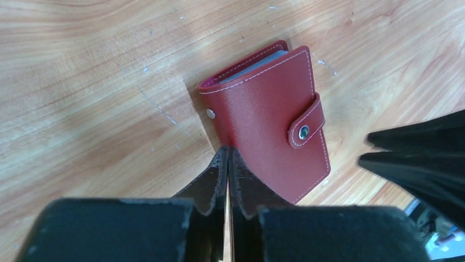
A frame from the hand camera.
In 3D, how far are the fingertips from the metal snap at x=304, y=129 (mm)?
56 millimeters
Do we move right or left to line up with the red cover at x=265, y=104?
right
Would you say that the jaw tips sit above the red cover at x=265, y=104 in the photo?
no
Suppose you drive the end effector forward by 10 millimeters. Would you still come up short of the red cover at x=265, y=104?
yes
